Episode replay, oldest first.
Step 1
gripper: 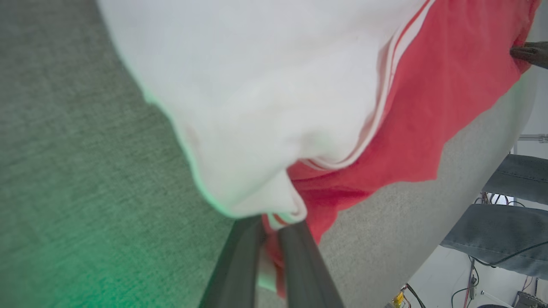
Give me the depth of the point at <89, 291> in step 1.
6.6 cm.
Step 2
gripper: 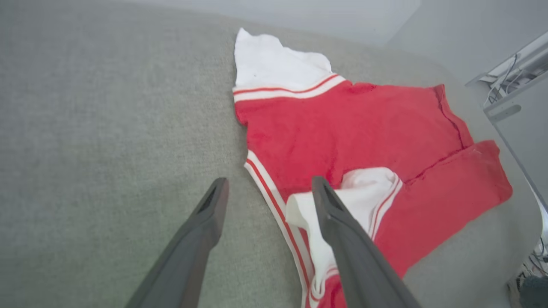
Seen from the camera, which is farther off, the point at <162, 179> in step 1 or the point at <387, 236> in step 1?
The point at <387, 236> in step 1.
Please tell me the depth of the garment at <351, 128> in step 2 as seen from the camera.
26.4 cm.
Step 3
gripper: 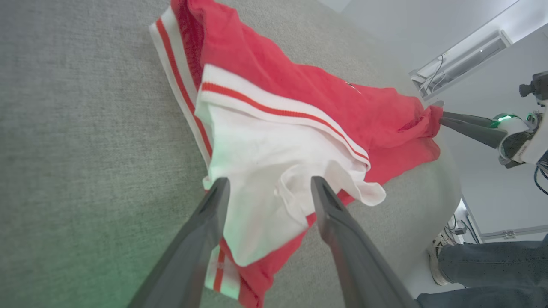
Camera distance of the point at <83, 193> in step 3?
9.4 cm.
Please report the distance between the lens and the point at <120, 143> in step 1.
6.6 cm.
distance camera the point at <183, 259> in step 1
8.1 cm.
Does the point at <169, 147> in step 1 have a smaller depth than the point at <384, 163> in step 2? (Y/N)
Y.
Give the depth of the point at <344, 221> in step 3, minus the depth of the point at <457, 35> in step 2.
-70.2 cm.
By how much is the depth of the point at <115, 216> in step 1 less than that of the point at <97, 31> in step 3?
5.4 cm.
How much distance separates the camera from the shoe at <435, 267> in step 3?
79.8 cm.
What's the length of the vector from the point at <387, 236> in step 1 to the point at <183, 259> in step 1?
14.2 cm.
